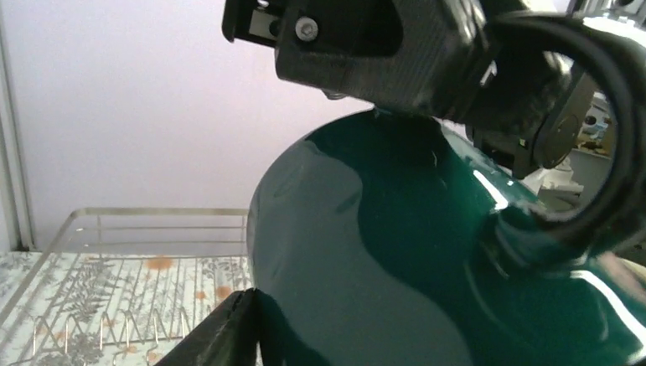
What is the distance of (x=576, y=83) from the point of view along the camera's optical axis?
0.985 ft

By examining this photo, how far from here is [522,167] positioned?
32.0 cm

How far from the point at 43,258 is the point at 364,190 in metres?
0.678

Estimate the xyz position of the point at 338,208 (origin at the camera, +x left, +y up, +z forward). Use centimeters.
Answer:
(-0.3, -0.5, 7.8)

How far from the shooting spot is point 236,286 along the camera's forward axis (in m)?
0.636

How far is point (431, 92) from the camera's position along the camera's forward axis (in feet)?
0.238

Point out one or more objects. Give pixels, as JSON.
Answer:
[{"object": "silver wire rack", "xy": [129, 232]}]

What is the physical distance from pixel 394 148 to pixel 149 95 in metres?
0.650

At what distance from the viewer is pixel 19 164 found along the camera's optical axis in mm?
616

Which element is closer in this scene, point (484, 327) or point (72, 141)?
point (484, 327)

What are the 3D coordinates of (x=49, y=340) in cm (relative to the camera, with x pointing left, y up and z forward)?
(36.5, -21.0, 47.5)

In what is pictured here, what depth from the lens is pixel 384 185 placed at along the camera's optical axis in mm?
75

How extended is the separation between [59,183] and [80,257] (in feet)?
0.461

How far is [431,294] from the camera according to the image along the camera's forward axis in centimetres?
6.1

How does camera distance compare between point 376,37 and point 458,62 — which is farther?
point 376,37

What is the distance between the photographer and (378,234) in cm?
7.0

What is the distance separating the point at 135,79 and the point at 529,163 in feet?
1.983

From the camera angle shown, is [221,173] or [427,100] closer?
[427,100]
